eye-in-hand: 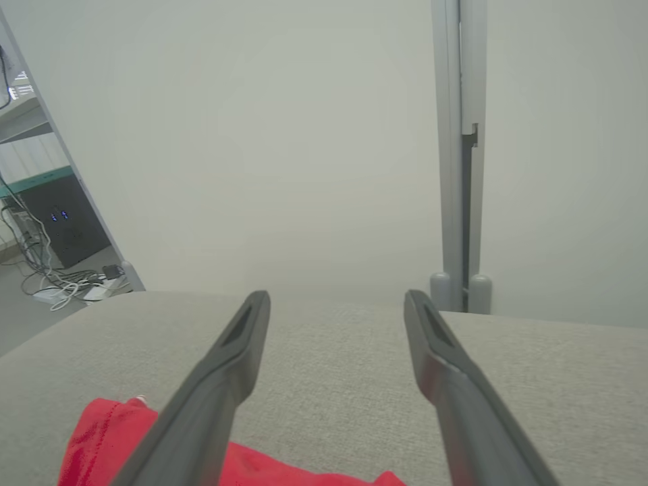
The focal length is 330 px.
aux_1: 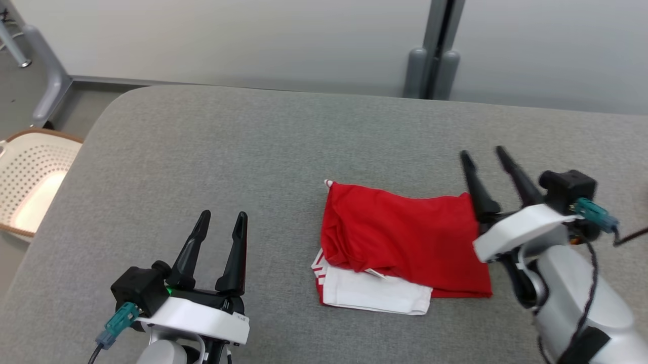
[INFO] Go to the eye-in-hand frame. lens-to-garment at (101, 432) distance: 19 centimeters.
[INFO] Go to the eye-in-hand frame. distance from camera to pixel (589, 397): 21 centimeters.
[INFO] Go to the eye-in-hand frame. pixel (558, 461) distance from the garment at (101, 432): 27 centimeters.
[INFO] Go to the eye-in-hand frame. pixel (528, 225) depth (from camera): 53 centimeters.
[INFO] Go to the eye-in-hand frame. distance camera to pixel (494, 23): 45 centimeters.
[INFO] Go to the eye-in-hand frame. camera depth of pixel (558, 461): 17 centimeters.
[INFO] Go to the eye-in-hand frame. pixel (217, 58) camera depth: 65 centimeters.
